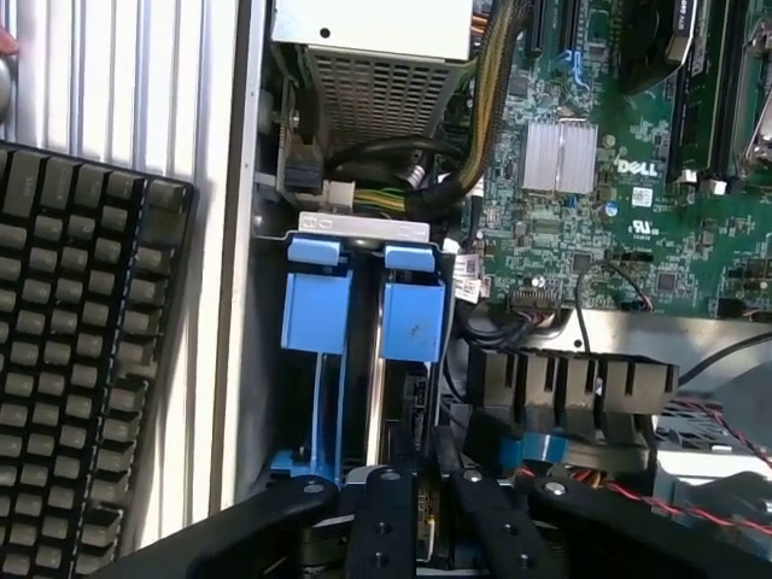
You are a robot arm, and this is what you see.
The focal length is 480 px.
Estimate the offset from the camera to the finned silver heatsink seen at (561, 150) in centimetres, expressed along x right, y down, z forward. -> (11.0, -9.0, 29.4)
